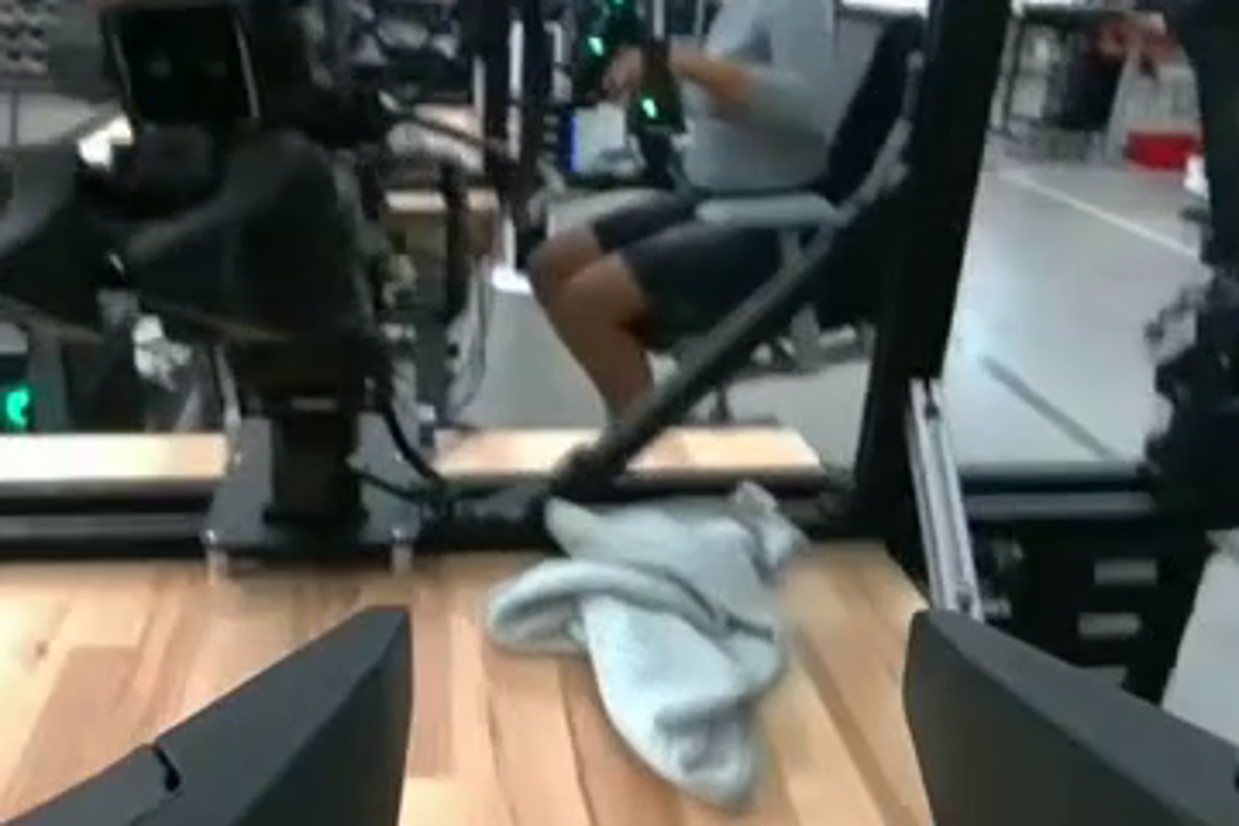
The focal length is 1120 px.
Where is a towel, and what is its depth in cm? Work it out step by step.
Position in the image: (659, 586)
Endpoints: (504, 588), (787, 661)
Size in pixels = √((787 − 504)² + (661 − 588)²) = 292 px
True size ≈ 15.3 cm
Depth = focal length × true size ÷ size in pixels = 1120 × 15.3 ÷ 292 = 58.7 cm
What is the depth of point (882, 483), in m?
0.68
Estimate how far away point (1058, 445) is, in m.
2.86
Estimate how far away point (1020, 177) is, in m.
5.28
